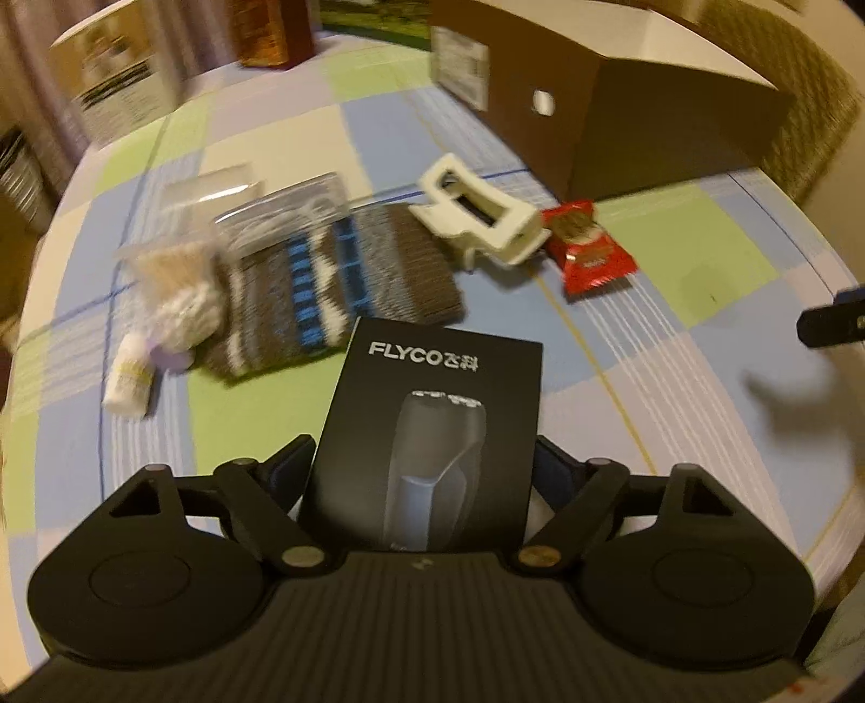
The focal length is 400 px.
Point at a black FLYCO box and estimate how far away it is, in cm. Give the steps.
Pixel: (427, 443)
Opposite edges: (324, 428), (531, 456)
Span in pixels = √((531 − 324)² + (456 − 428)²) = 209 px
True span ≈ 7.2 cm
Distance = focal length × true span / span in pixels = 400 × 7.2 / 209 = 13.8 cm
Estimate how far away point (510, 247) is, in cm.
20.7
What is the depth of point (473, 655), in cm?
4.0
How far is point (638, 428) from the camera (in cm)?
18.6
